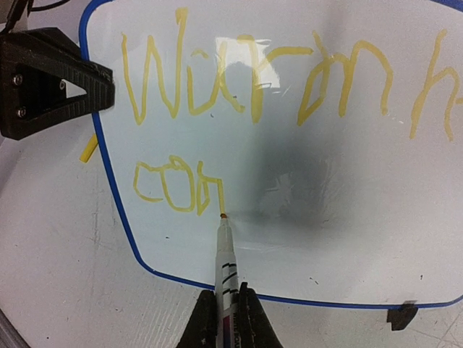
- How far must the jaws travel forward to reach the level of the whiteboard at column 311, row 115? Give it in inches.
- Around 1.8 in
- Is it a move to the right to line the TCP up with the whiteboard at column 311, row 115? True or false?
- True
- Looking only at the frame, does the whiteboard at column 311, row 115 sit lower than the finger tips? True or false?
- False
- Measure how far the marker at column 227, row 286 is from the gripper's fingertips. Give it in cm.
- Around 0.8 cm
